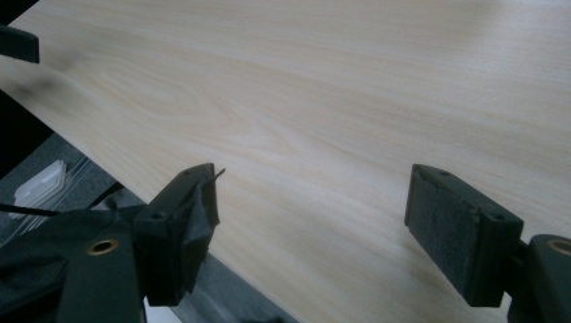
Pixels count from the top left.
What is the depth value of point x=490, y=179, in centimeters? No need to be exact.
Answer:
12 cm
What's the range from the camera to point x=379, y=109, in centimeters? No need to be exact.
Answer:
15 cm
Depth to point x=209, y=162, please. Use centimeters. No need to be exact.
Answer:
17 cm
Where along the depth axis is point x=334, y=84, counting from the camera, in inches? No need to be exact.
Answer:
7 in
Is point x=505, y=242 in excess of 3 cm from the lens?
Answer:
yes
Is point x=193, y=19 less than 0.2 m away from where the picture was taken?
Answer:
no
